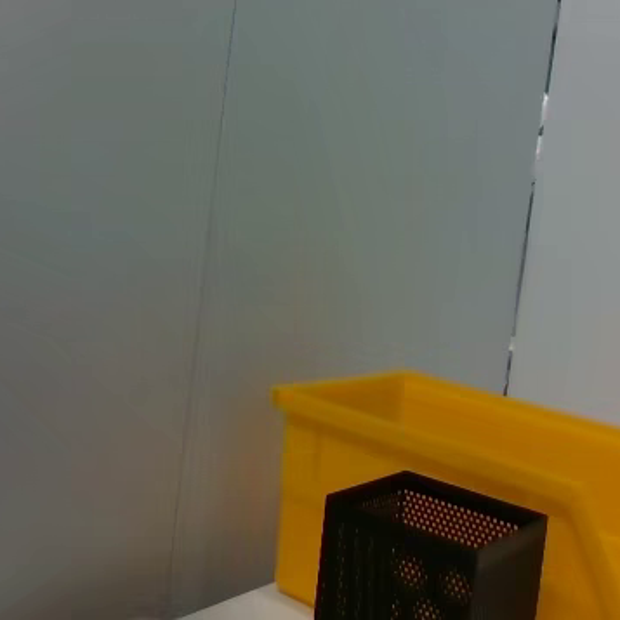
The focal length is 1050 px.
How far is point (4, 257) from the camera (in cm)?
51.8
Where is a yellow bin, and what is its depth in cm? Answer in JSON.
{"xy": [600, 471], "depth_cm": 60.4}
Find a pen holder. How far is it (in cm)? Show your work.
Location: (426, 551)
Edges: (322, 545), (544, 545)
Apparent size = 544 − 322 = 222 px
True size ≈ 9.5 cm
Depth = focal length × true size / apparent size = 1050 × 9.5 / 222 = 44.9 cm
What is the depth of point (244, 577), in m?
0.673
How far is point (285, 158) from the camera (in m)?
0.657
